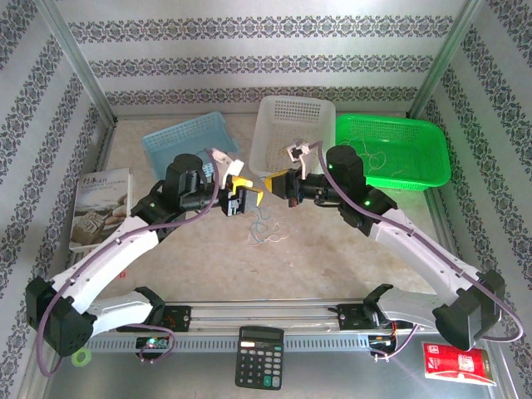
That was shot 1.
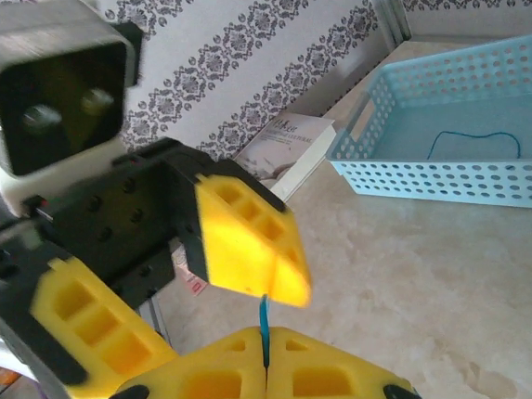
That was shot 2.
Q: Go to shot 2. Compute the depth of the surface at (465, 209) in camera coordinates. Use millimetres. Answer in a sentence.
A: I'd say 433 mm.
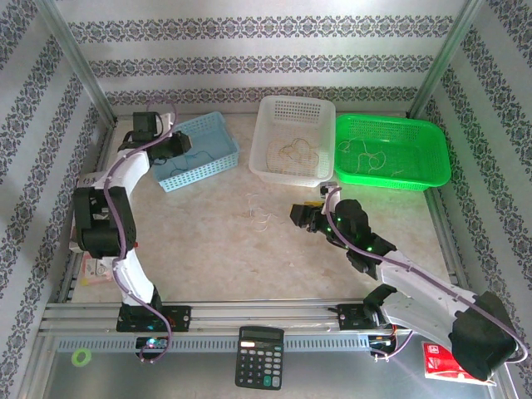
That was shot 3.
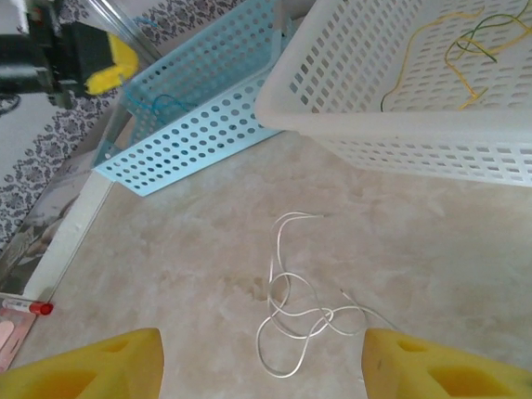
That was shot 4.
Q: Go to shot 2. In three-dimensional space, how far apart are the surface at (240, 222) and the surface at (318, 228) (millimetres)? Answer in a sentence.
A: The distance is about 409 mm.
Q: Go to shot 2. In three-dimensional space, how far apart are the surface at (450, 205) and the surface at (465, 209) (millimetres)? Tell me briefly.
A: 20 mm
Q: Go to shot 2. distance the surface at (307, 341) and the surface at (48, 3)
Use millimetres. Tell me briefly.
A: Somewhere around 118 mm.
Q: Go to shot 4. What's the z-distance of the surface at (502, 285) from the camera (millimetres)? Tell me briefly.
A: Approximately 216 mm.
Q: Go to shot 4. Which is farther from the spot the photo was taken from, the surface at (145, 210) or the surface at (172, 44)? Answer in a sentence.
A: It's the surface at (172, 44).
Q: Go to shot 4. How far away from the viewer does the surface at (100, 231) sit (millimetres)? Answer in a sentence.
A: The surface at (100, 231) sits about 545 mm away.
